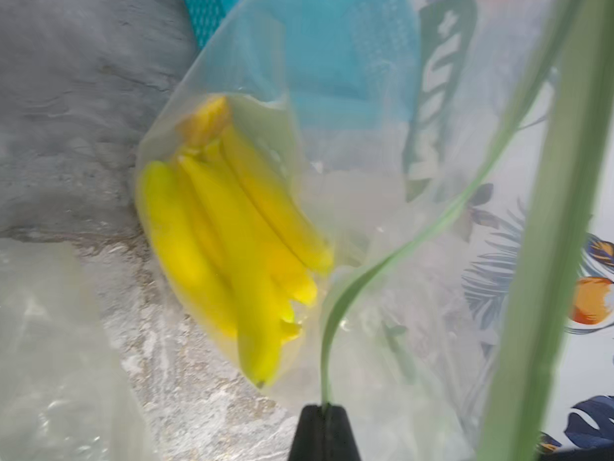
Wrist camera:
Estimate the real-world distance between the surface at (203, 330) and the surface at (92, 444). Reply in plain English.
Just about 9 centimetres.
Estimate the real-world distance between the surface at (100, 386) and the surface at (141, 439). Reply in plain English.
Just about 5 centimetres.
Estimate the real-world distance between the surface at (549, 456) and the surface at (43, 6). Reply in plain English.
Just about 38 centimetres.
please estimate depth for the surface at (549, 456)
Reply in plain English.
Depth: 7 centimetres.
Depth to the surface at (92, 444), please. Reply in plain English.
Approximately 22 centimetres.
